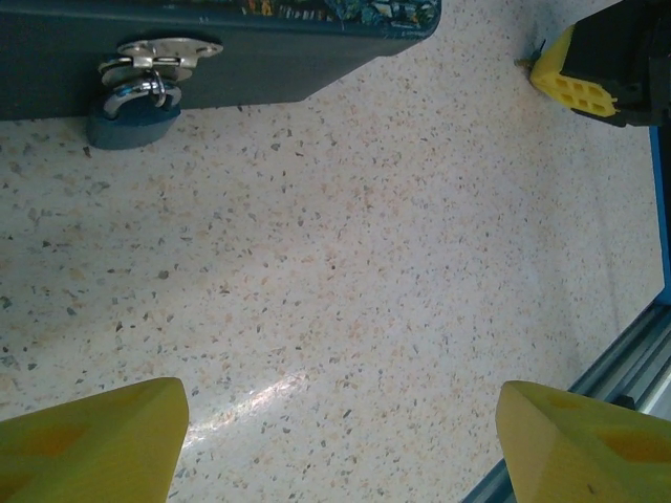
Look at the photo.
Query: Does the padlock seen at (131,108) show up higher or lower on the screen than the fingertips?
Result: higher
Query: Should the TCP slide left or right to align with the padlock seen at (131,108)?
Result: left
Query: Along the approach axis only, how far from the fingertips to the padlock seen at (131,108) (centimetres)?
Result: 5.6 cm
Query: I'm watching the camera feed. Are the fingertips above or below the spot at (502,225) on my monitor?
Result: below
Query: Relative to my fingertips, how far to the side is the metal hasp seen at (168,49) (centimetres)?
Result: 3.9 cm left
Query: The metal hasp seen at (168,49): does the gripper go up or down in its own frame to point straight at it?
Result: up
